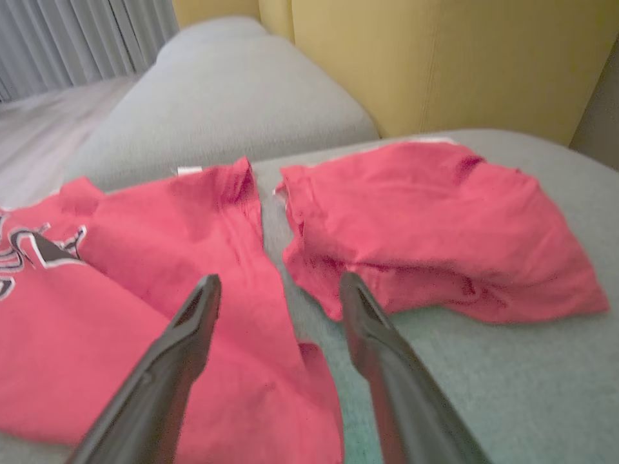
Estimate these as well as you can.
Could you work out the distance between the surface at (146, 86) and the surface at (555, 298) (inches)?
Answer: 36.8 inches
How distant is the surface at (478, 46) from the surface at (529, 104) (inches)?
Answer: 5.1 inches
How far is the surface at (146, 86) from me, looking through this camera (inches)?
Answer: 31.8 inches
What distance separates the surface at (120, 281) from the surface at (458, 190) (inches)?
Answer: 9.7 inches
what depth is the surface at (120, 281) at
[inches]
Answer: 7.6 inches
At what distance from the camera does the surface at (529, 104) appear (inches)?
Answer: 20.2 inches
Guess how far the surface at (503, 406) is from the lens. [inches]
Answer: 5.6 inches
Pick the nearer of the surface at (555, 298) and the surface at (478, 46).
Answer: The surface at (555, 298)
